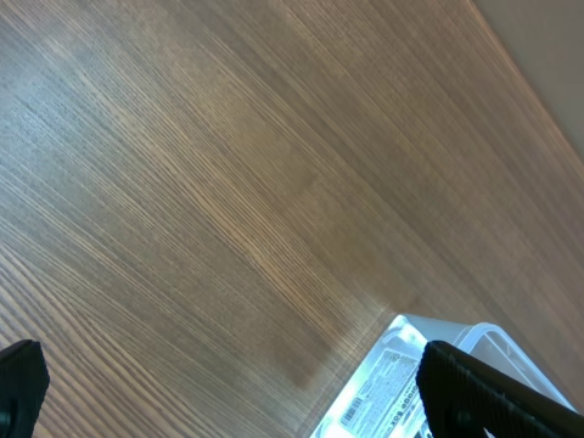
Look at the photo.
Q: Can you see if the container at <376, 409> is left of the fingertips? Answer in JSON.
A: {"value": false}
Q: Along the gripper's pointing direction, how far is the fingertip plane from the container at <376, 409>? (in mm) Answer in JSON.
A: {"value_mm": 145}
